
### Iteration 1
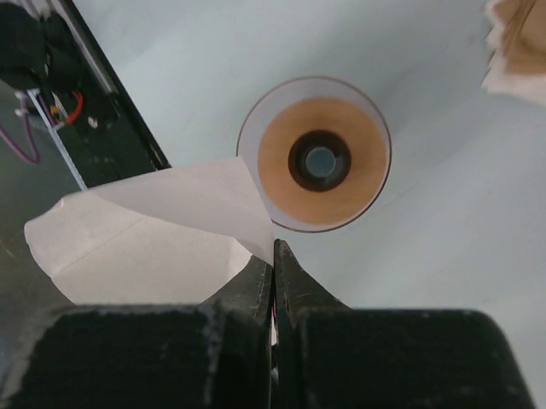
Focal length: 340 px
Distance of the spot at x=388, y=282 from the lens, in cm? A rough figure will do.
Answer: 45 cm.

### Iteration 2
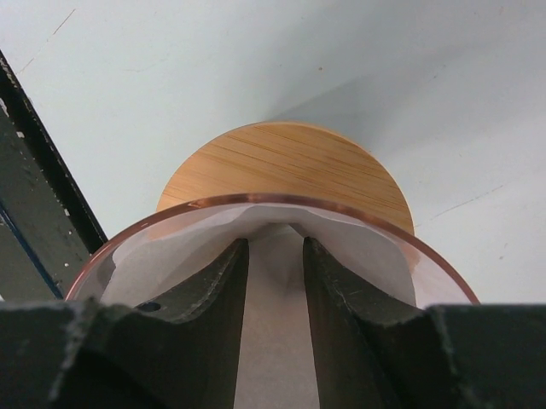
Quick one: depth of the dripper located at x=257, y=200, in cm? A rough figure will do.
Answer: 11 cm.
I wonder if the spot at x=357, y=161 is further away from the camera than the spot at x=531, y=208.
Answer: Nope.
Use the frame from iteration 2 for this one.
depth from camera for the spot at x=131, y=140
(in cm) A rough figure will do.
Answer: 29 cm.
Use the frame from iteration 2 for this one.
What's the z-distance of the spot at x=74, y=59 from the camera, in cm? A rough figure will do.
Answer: 26 cm.
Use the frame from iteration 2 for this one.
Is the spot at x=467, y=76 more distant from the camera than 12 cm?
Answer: Yep.
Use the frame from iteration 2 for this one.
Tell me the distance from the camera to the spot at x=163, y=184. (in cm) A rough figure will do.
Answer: 30 cm.
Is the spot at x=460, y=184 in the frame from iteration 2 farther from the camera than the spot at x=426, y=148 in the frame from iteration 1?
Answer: Nope.
